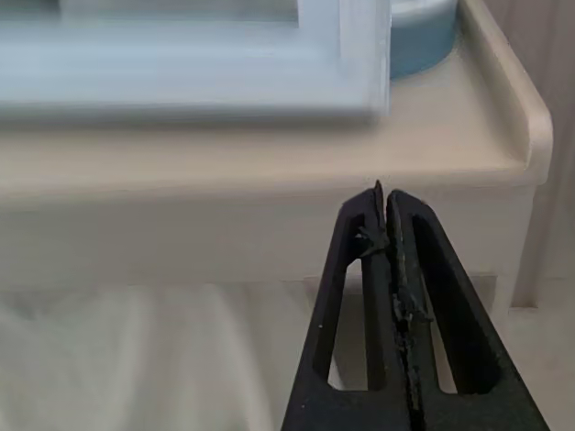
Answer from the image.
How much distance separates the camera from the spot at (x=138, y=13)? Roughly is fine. 43 centimetres.
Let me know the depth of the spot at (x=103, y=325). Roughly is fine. 62 centimetres.
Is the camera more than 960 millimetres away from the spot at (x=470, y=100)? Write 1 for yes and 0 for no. 0
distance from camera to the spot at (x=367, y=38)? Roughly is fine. 37 centimetres.
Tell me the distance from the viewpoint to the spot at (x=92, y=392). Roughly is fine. 68 centimetres.
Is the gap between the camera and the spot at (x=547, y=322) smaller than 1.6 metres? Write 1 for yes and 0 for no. 1
